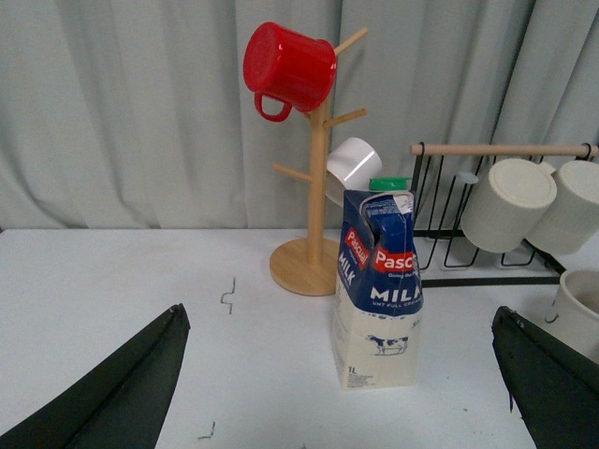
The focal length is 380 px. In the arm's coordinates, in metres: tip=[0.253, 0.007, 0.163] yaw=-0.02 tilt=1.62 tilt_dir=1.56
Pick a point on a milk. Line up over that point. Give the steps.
Milk: at (378, 298)
Going straight down, the gripper lands: below the picture
Offset right in the picture ≈ 0.057 m
Offset up in the picture ≈ 0.154 m
Picture right, in the arm's axes = (cos(yaw), sin(yaw)) = (cos(-0.02), sin(-0.02)) = (1.000, -0.020)
Picture up, in the arm's axes = (-sin(yaw), cos(yaw)) = (0.020, 1.000)
Move = offset right · picture right + offset up · picture up = 0.057 · (1.000, -0.020) + 0.154 · (0.020, 1.000) = (0.060, 0.153) m
New position = tip + move = (0.253, 0.007) + (0.060, 0.153) = (0.313, 0.160) m
Length of the move = √(0.060² + 0.153²) = 0.164 m
Lined up before the move (within 0.02 m)? 0.164 ≥ 0.02, so no
